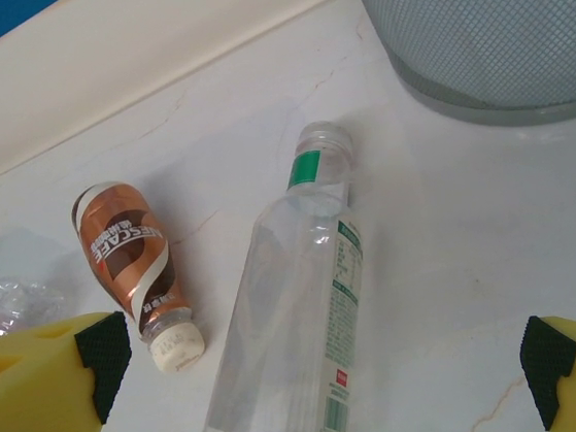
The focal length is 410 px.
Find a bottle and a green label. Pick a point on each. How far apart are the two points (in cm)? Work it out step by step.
Bottle: pixel (283, 379), depth ~ 17.9 cm
Green label: pixel (306, 164), depth ~ 26.8 cm
Offset in the image plane ~ 10.1 cm
Depth offset = 26.8 - 17.9 = 8.9 cm
Distance = sqrt(offset in the image plane**2 + depth offset**2) = sqrt(10.1**2 + 8.9**2) = 13.5 cm
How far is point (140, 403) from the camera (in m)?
0.28
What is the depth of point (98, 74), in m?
0.50
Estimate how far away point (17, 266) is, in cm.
43.1
